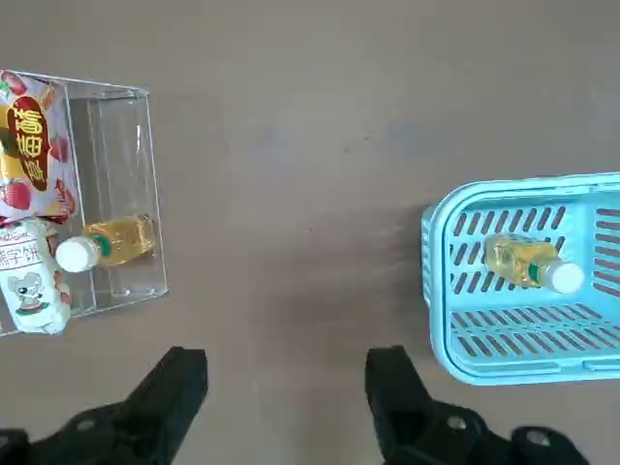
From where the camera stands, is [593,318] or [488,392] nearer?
[593,318]

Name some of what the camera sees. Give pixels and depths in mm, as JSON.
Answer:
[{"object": "white packet", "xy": [30, 277], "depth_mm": 431}]

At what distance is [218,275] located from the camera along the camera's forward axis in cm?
59.8

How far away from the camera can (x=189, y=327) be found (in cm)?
61.2

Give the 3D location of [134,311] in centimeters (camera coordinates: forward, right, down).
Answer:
(60.8, -29.1, 12.2)

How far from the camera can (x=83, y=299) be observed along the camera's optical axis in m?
0.589

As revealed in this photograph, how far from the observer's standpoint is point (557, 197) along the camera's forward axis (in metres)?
0.569

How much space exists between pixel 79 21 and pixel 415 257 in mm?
610

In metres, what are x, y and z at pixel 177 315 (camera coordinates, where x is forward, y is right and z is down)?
(0.609, -0.220, 0.128)

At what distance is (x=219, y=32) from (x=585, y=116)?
559 mm

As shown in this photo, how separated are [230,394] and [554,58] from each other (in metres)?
0.729

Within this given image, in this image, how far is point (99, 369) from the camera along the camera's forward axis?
0.624m

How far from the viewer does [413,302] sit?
60.3 cm

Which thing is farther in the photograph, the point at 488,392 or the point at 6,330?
the point at 488,392

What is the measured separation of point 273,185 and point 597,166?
497 millimetres

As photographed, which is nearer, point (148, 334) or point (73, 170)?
point (73, 170)

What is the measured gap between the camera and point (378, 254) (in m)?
0.591

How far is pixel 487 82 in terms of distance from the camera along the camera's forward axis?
551 millimetres
